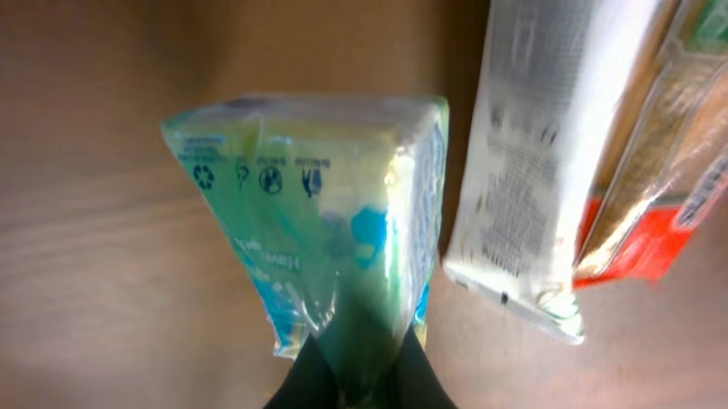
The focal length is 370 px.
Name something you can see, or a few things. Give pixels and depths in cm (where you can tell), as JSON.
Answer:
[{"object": "white tube", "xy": [535, 148], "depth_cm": 12.5}, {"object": "green packet", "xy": [330, 216]}]

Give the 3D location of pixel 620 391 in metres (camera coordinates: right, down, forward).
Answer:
(0.216, 0.156, 0.303)

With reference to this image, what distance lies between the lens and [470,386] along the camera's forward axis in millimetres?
284

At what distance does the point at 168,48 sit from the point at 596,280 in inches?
8.39

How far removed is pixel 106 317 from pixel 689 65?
0.982ft

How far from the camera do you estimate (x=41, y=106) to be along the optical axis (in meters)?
0.149

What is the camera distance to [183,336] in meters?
0.230

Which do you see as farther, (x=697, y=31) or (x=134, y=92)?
(x=134, y=92)

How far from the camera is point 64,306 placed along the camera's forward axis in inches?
8.24

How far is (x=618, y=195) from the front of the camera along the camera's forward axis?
147 millimetres

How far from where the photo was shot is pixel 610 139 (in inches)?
5.44

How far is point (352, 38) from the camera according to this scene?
144 millimetres

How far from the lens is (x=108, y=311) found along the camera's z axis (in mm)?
214

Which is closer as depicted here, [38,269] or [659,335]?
[38,269]

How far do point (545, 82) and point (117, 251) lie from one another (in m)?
0.209

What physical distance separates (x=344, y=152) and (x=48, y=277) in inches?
8.55

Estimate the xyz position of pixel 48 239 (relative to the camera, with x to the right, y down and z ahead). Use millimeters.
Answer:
(-157, 18, 184)

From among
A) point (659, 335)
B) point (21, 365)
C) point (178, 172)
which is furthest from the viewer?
point (659, 335)
